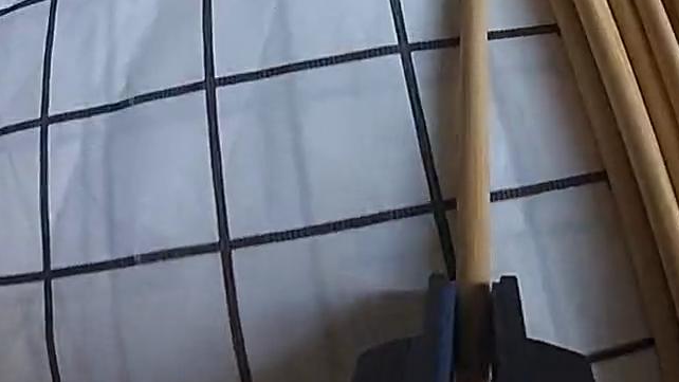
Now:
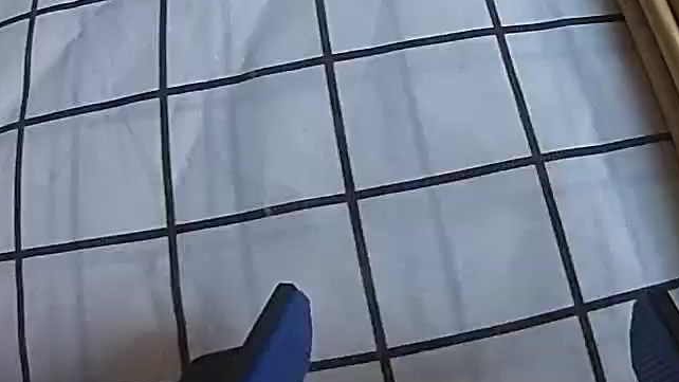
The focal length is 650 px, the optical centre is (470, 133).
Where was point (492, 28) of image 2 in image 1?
[396, 44]
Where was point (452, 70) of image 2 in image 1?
[345, 97]
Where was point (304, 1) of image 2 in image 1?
[191, 16]
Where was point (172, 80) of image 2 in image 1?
[53, 108]
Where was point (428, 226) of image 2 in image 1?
[306, 283]
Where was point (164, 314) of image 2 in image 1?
[39, 363]
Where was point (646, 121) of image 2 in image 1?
[578, 156]
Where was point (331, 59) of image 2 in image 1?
[213, 84]
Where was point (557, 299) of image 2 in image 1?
hidden
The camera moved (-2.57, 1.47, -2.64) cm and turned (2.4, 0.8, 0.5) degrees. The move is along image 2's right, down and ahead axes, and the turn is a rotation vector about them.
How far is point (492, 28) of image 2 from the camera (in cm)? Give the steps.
Same point in image 1: (396, 44)
Lens distortion: small
Corrected for the turn = (396, 44) rotated by (-2.4, -0.8, -0.5) degrees = (387, 72)
Disparity in x = 387 − 492 = -105 px
Pixels from centre = 387 − 470 = -83 px
Depth = (focal length × move right − pixels from centre × move ahead) ÷ disparity = (650 × (-2.57) − (-83) × (-2.64)) ÷ (-105) = (-1670.5 − 219.12) ÷ (-105) = -1889.62 ÷ (-105) = 18.0 cm
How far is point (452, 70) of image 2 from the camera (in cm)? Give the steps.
Same point in image 1: (345, 97)
Lens distortion: small
Corrected for the turn = (345, 97) rotated by (-2.4, -0.8, -0.5) degrees = (336, 125)
Disparity in x = 336 − 452 = -116 px
Pixels from centre = 336 − 470 = -134 px
Depth = (focal length × move right − pixels from centre × move ahead) ÷ disparity = (650 × (-2.57) − (-134) × (-2.64)) ÷ (-116) = (-1670.5 − 353.76) ÷ (-116) = -2024.26 ÷ (-116) = 17.5 cm
